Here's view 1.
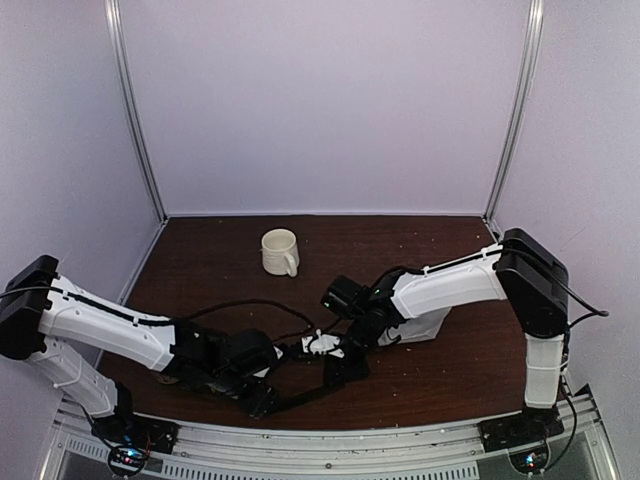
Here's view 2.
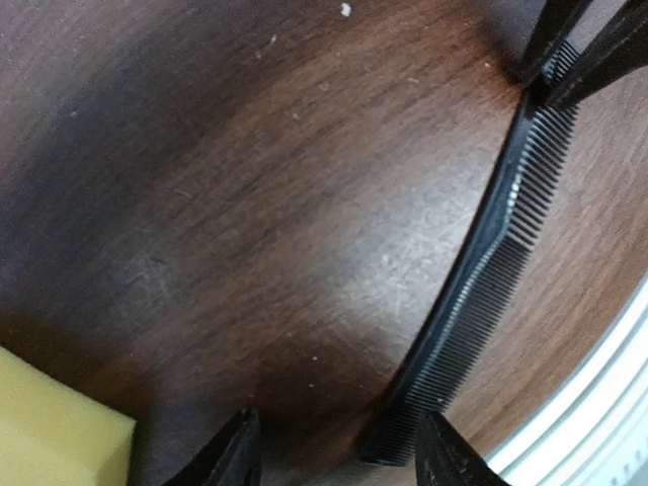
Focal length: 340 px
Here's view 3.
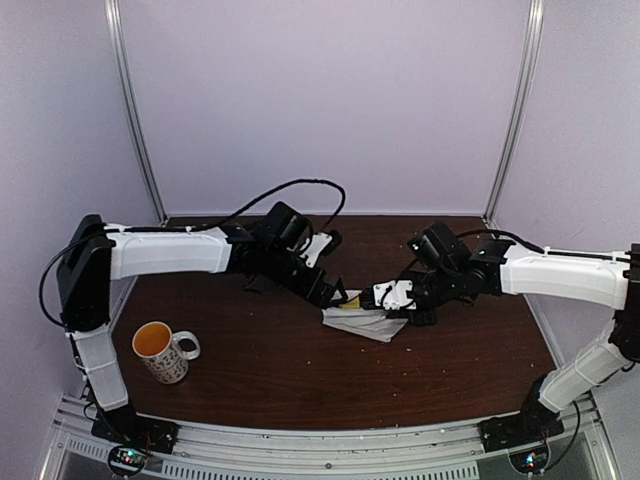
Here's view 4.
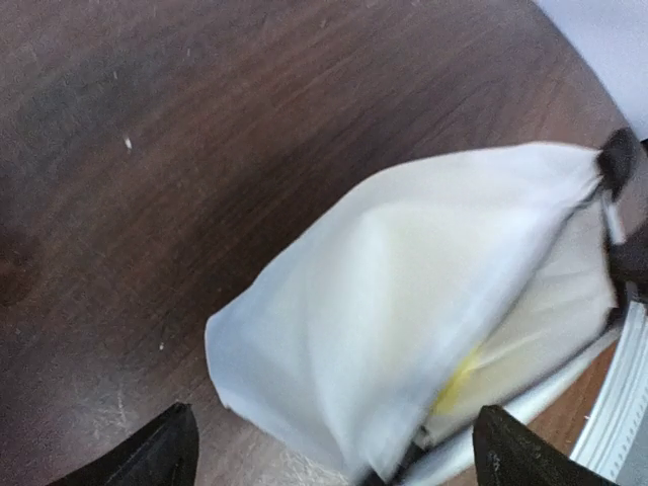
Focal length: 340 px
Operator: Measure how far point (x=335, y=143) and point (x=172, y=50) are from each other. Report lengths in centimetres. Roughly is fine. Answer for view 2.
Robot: 6
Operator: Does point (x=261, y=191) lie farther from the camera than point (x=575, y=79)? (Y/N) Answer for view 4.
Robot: N
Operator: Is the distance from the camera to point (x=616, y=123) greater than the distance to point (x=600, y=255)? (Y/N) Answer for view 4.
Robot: Y
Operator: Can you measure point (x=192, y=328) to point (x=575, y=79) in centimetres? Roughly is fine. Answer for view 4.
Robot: 48
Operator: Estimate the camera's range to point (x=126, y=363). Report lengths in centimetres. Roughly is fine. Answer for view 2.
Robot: 9
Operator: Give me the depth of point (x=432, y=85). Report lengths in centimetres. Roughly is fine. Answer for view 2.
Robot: 9
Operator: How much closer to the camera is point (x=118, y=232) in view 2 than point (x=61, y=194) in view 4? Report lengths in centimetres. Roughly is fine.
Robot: 6
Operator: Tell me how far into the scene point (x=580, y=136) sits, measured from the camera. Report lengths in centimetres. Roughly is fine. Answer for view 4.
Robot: 29
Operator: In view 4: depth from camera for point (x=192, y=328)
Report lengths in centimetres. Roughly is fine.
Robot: 16
